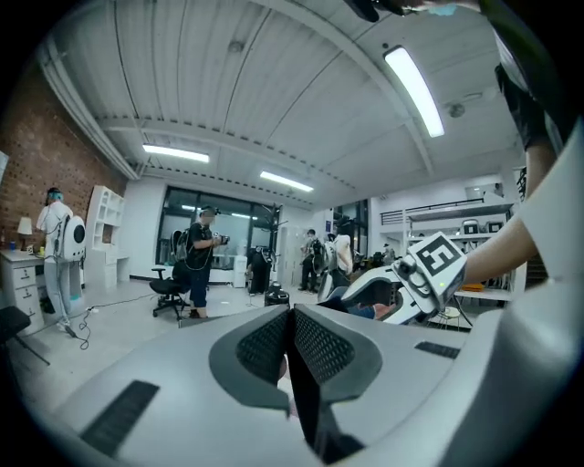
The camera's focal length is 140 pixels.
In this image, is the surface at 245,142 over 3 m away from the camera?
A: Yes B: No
B
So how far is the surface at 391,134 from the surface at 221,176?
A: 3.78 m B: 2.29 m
A
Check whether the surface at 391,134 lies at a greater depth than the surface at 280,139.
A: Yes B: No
B
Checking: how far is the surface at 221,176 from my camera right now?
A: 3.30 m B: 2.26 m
A
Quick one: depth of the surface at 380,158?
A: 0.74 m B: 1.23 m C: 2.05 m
C
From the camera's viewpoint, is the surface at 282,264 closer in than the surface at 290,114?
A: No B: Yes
A
